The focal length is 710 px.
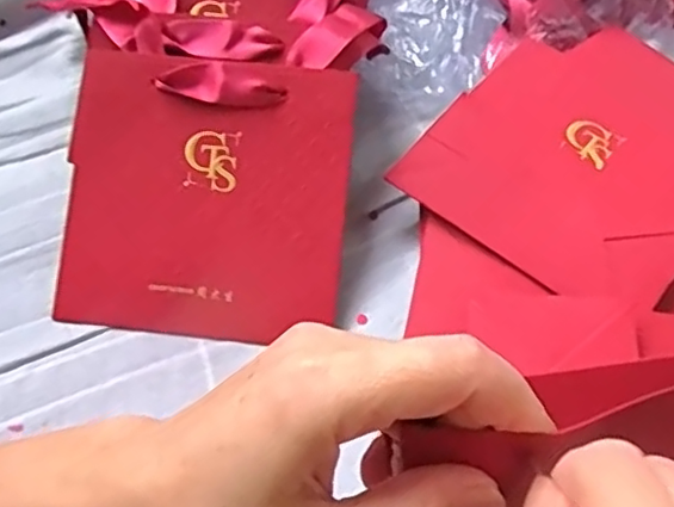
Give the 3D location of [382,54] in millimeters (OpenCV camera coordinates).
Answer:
(28, -124, 443)

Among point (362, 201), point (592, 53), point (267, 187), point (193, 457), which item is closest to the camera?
point (193, 457)

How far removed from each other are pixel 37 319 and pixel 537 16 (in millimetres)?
343

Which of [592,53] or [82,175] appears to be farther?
[592,53]

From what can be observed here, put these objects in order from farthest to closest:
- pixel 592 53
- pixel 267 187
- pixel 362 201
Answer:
pixel 592 53 → pixel 362 201 → pixel 267 187

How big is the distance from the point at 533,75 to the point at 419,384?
0.292m

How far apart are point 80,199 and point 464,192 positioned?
0.196 m

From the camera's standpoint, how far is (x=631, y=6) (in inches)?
18.58

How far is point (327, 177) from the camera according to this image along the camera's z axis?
35.5 centimetres

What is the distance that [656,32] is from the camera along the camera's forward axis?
0.485 meters

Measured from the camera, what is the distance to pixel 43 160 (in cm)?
40.6

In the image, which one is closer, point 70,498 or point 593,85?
point 70,498

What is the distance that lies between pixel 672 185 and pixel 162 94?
0.865 feet

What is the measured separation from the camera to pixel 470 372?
18.6cm

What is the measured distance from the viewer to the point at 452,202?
37.3 cm

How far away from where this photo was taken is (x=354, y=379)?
0.182 metres

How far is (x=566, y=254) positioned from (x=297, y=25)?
0.182 metres

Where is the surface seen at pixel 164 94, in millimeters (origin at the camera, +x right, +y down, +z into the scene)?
(-88, -81, 357)

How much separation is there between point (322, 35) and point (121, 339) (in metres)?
0.184

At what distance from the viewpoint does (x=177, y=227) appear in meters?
0.353

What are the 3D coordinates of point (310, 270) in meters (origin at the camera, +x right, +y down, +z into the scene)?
(-0.013, 0.008, 0.359)

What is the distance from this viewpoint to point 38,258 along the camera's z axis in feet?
1.201

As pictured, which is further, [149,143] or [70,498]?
[149,143]
